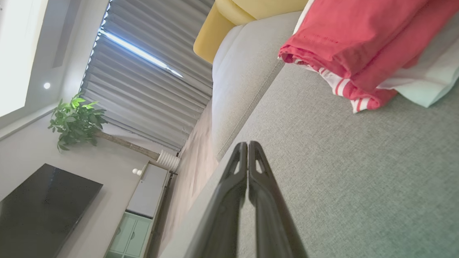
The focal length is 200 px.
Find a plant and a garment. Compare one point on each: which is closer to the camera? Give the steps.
Plant: at (76, 120), depth ≈ 282.3 cm
Garment: at (364, 38), depth ≈ 13.0 cm
Compare the depths: 13.0 < 282.3
Closer to the camera: garment
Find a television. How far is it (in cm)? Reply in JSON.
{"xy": [34, 210], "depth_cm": 194.3}
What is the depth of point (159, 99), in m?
3.737
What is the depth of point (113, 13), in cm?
306.1
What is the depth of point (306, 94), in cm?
26.3
